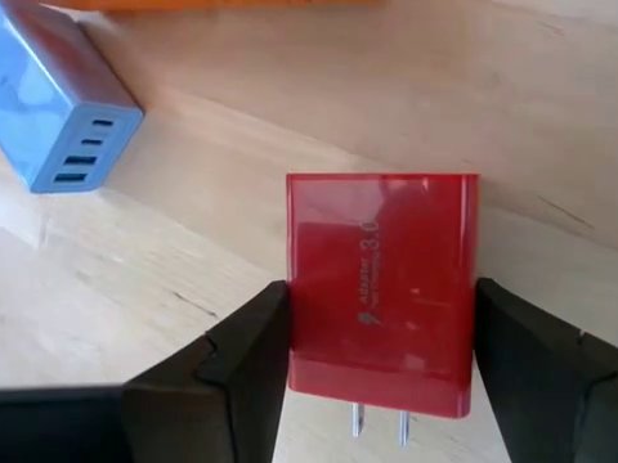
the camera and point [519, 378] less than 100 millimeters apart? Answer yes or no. yes
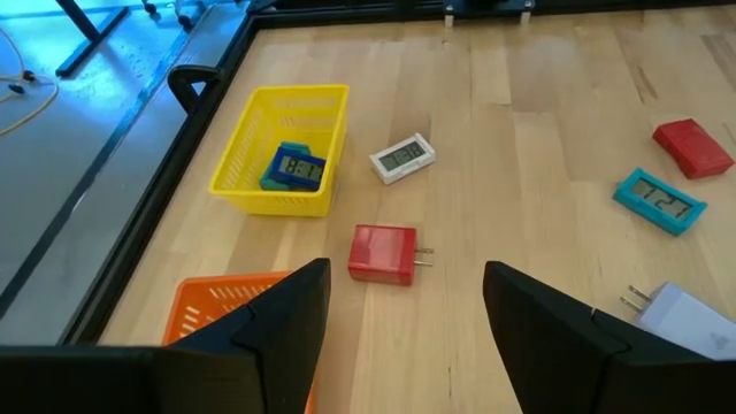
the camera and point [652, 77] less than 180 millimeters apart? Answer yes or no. no
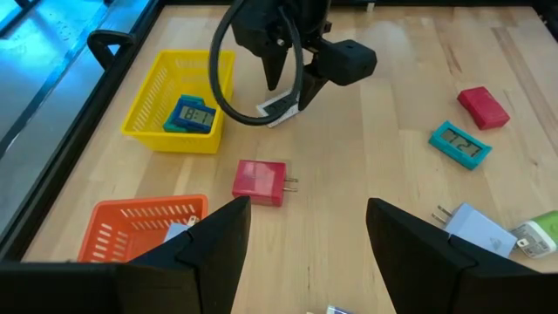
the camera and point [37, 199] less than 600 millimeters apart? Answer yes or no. yes
